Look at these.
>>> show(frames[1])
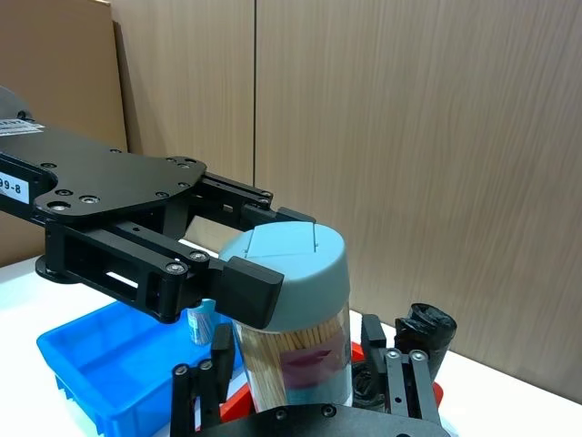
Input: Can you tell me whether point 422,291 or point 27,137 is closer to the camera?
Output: Point 27,137.
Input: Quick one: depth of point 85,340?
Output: 47.2 cm.
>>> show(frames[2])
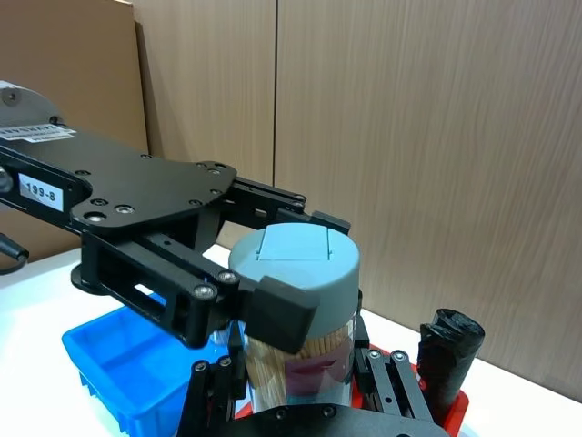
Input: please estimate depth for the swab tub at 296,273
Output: 10.7 cm.
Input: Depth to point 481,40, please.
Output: 42.3 cm.
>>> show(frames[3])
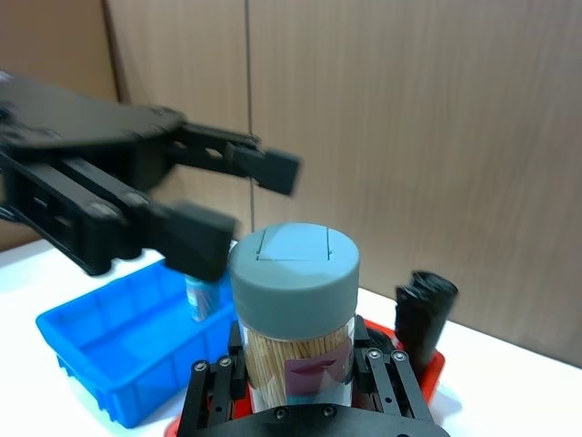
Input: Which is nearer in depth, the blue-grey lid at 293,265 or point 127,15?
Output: The blue-grey lid at 293,265.
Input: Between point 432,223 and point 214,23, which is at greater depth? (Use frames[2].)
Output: Point 214,23.
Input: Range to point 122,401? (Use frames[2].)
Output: 35.2 cm.
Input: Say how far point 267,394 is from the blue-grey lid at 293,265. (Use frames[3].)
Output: 5.2 cm.
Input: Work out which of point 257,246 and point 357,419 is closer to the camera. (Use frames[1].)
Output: Point 357,419.
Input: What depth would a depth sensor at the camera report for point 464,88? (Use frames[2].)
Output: 44.8 cm.
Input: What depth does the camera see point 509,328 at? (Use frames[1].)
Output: 48.8 cm.
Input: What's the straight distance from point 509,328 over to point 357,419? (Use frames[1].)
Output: 50.1 cm.
